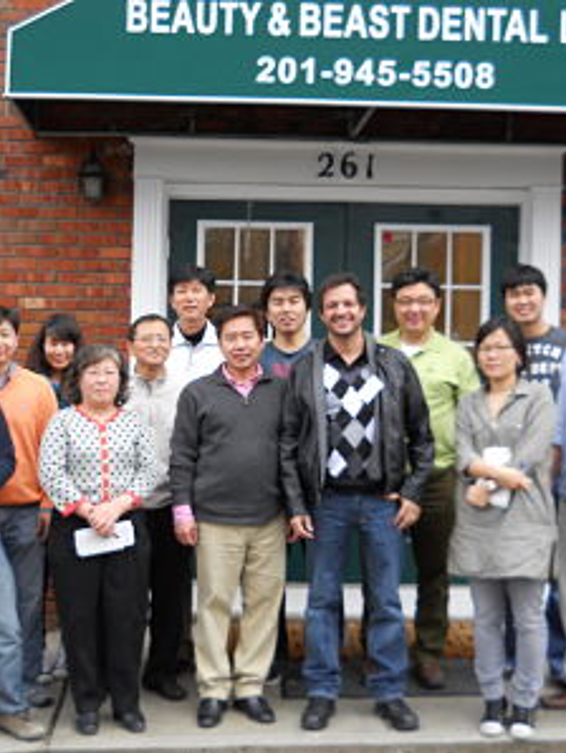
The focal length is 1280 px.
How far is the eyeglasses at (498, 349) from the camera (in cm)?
482.0
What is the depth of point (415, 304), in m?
5.359
